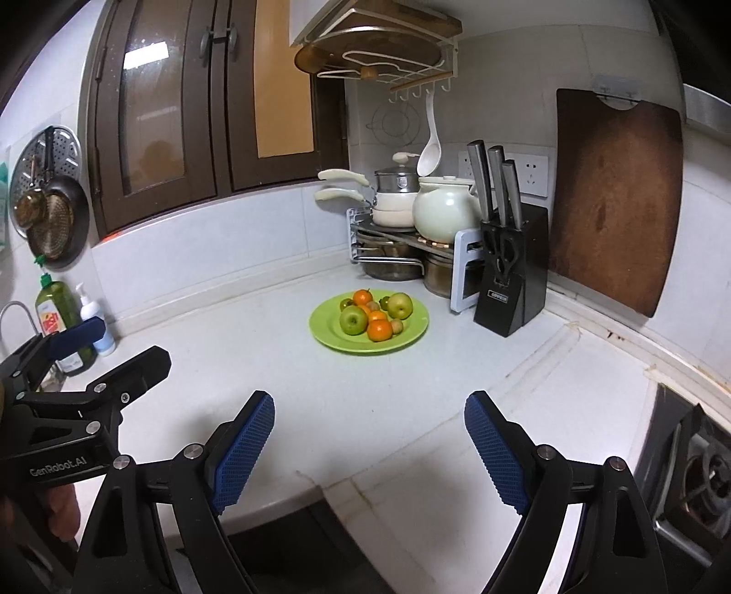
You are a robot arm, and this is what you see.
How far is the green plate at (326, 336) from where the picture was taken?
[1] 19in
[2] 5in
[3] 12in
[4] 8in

[1] 19in

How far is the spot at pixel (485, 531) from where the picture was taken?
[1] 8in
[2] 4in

[1] 8in

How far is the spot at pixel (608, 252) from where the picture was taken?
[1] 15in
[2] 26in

[1] 15in

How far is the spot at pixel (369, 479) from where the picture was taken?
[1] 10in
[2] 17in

[1] 10in

